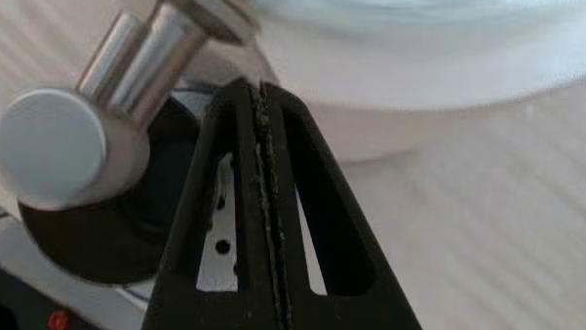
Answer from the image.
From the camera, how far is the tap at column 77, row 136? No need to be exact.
14 cm
